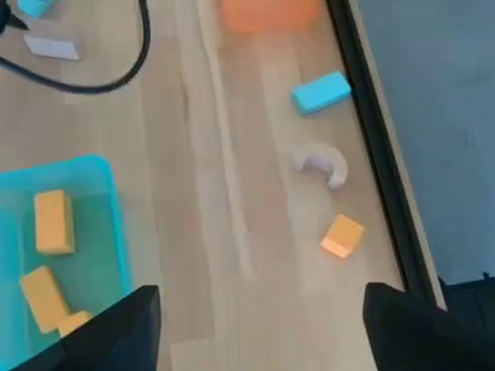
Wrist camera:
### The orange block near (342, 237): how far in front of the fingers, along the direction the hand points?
Around 0.299 m.

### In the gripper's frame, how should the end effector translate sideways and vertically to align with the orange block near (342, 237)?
Right: 0.108 m and down: 0.096 m.

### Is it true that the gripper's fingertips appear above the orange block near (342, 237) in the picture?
No.

